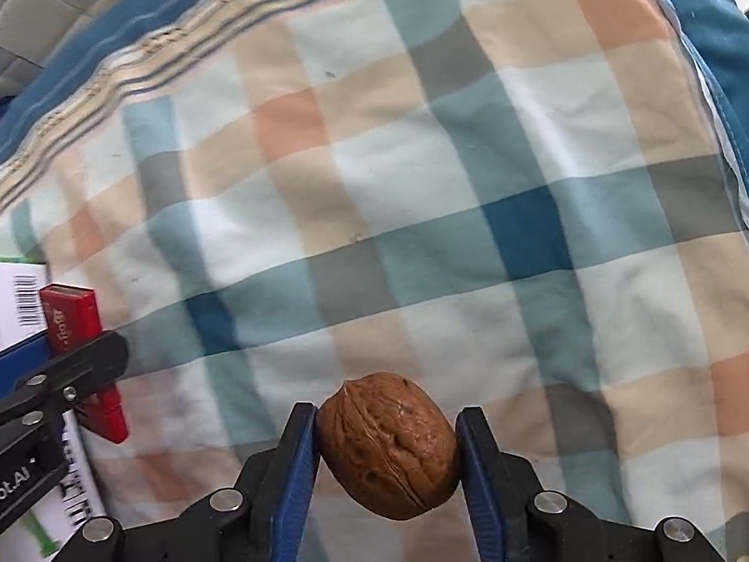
To pick up the walnut, how wide is it across? Report lengths in mm. Just the number. Answer: 31
